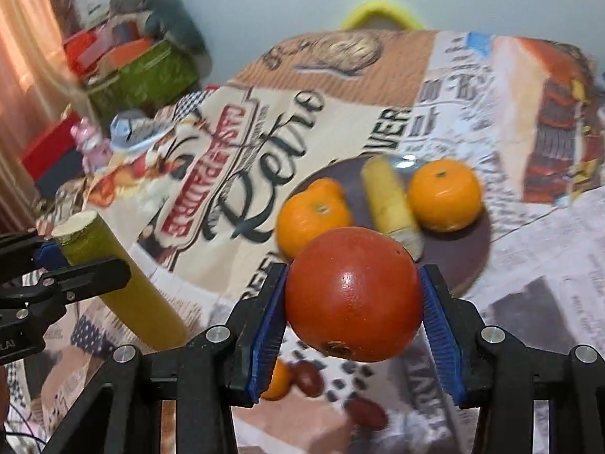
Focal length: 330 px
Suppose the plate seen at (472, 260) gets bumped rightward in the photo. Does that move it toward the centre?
no
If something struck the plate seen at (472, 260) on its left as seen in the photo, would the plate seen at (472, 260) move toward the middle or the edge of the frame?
the edge
